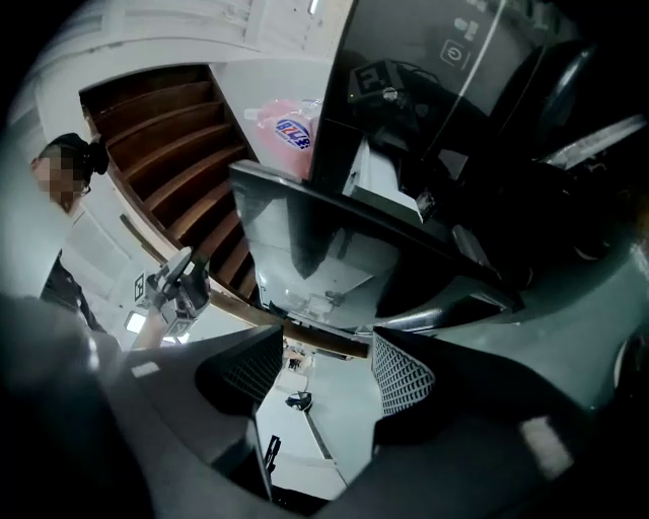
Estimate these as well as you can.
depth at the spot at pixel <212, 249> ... 1085 mm.
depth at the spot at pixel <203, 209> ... 1012 mm.
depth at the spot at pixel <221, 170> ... 1157 mm.
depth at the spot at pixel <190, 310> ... 257 mm.
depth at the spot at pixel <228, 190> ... 1198 mm.
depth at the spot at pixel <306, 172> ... 268 mm.
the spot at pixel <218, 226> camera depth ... 1216 mm.
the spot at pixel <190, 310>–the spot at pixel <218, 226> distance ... 1237 mm.
